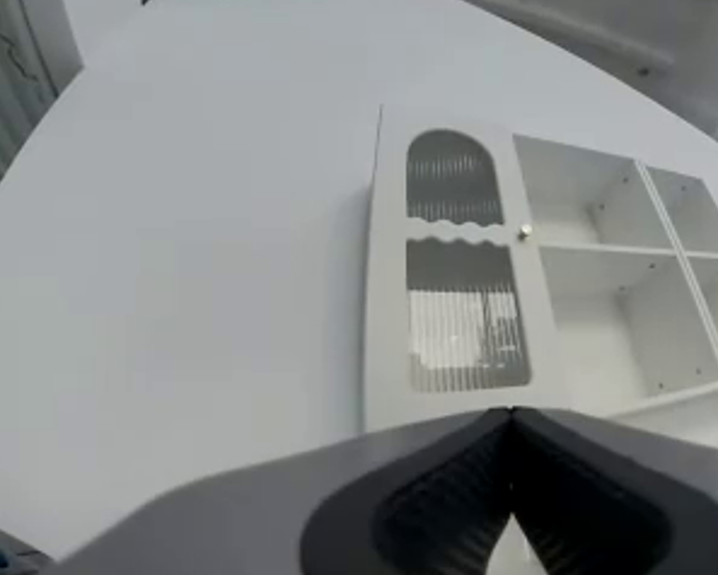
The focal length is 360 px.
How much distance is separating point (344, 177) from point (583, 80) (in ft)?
4.52

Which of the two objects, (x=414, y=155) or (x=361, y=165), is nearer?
(x=414, y=155)

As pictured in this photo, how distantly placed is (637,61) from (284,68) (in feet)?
18.15

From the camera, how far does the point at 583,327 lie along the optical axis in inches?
31.28

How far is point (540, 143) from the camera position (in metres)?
0.76

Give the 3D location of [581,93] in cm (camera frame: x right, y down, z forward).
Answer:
(97.0, -91.6, 131.4)

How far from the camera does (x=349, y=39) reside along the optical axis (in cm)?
130.6

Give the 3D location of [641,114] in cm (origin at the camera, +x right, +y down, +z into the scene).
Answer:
(135.1, -87.2, 130.2)

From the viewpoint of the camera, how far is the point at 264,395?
0.75 meters

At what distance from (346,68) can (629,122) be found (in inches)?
50.93

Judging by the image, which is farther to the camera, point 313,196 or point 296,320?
point 313,196

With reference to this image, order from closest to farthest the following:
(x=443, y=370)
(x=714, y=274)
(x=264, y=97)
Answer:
1. (x=443, y=370)
2. (x=714, y=274)
3. (x=264, y=97)

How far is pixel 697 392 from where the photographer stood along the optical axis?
471 millimetres

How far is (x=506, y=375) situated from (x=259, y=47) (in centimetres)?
138.3

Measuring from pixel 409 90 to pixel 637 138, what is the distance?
41.14 inches

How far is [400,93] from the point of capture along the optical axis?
1.16m

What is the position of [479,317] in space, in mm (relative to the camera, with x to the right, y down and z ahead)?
(177, 49, 535)

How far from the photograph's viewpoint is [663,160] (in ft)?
3.74

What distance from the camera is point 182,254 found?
874mm

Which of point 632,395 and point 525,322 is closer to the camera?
point 525,322

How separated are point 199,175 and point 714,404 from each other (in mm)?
1535

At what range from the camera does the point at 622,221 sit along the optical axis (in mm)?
812

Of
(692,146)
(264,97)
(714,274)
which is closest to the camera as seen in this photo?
(714,274)
